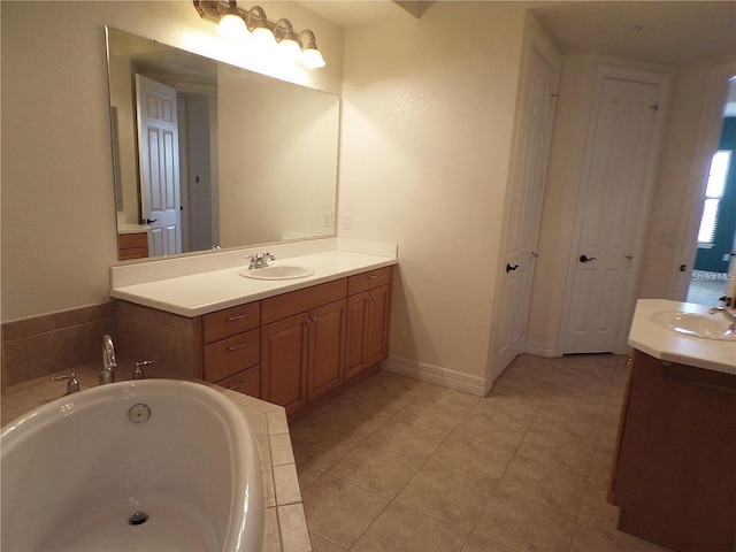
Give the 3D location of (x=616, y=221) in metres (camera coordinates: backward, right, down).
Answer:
(-3.48, 1.97, -0.43)

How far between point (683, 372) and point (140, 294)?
2.08 m

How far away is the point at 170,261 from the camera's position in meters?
2.14

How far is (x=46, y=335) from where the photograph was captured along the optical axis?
1691 millimetres

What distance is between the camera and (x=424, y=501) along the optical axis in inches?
74.5

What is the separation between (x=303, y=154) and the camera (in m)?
2.96

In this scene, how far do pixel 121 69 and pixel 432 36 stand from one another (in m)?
1.78

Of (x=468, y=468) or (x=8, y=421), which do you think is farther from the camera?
(x=468, y=468)

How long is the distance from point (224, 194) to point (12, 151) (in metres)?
1.02

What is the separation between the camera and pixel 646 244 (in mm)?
3518

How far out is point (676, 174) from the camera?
132 inches

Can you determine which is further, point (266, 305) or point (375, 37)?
point (375, 37)

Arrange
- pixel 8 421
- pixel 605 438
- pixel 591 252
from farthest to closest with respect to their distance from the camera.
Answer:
1. pixel 591 252
2. pixel 605 438
3. pixel 8 421

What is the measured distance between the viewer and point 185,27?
2.03 m

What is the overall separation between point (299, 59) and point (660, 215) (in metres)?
2.94

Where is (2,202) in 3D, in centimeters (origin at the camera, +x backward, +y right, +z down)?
(-151, -125, -25)

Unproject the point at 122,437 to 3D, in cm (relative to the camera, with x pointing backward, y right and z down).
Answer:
(-152, -85, 56)

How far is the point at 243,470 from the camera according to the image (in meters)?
1.15

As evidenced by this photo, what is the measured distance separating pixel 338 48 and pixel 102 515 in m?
2.87

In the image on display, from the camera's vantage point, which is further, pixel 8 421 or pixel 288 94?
pixel 288 94

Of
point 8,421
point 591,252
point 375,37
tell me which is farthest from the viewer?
point 591,252

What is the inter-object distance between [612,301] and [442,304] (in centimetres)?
166

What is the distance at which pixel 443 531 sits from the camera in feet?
5.68
